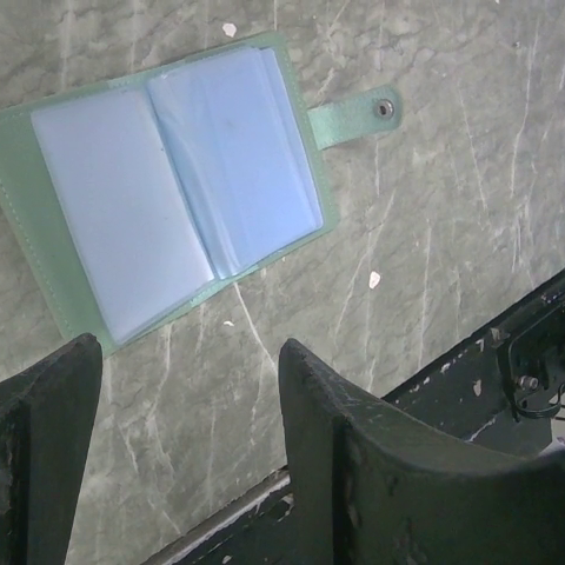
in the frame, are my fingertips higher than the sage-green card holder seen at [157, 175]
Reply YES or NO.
NO
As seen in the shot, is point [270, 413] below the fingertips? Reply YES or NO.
YES
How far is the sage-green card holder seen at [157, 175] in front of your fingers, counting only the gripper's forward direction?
around 0.088 meters
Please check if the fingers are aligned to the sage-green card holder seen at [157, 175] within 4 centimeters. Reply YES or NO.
YES
